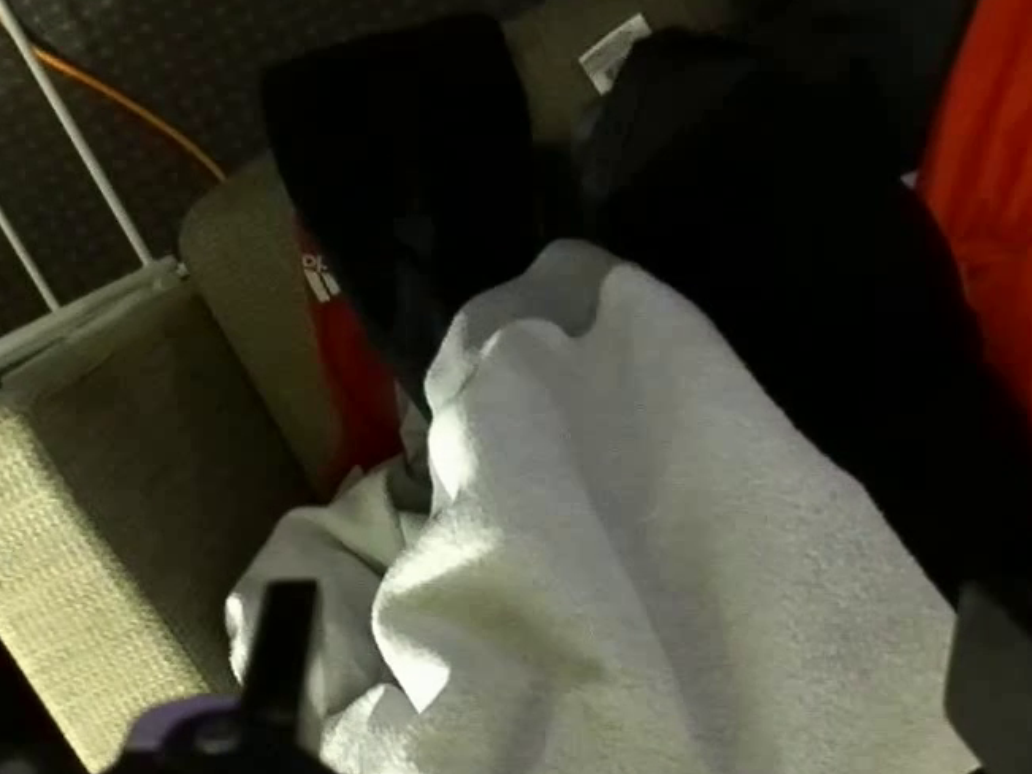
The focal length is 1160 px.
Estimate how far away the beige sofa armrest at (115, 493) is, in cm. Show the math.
Actual size ≈ 21.3 cm
Opposite edges: (32, 362), (229, 673)
Size in pixels = √((229 − 32)² + (673 − 362)²) = 368 px
Depth = focal length × actual size ÷ size in pixels = 1160 × 21.3 ÷ 368 = 67.1 cm
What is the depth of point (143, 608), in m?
0.657
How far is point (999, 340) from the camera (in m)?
0.434
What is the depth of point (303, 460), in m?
0.844
